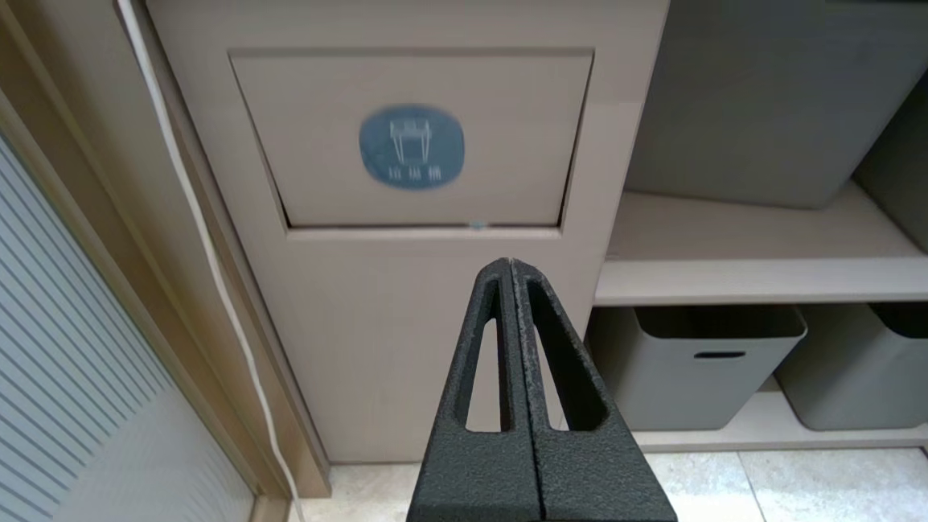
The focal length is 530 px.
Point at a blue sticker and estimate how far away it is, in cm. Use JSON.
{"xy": [409, 137], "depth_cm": 49.1}
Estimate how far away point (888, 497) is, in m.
0.95
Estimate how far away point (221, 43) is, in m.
0.41
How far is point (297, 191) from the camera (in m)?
0.54
